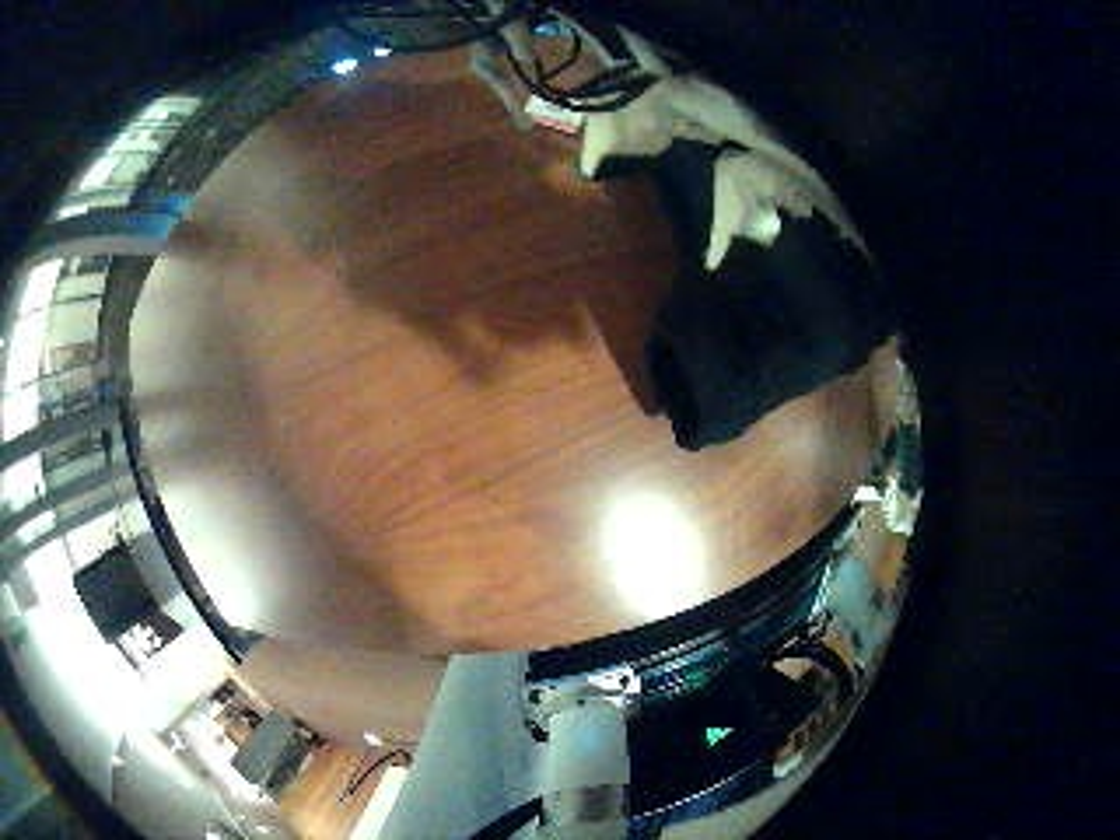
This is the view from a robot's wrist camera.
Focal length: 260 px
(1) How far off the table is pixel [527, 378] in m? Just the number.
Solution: 0.000
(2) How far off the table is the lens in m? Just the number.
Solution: 0.125
